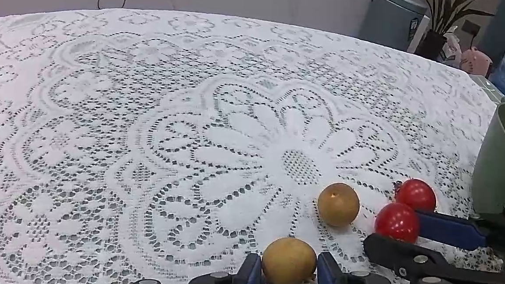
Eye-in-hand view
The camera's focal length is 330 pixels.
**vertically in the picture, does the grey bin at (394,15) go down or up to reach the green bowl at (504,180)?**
down

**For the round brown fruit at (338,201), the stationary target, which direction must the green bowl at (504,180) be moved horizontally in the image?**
left

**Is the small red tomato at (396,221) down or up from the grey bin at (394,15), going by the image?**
down

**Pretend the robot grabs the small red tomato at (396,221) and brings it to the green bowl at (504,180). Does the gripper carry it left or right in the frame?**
right

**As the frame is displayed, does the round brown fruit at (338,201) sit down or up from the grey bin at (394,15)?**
down

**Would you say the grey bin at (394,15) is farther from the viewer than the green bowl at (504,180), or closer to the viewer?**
farther

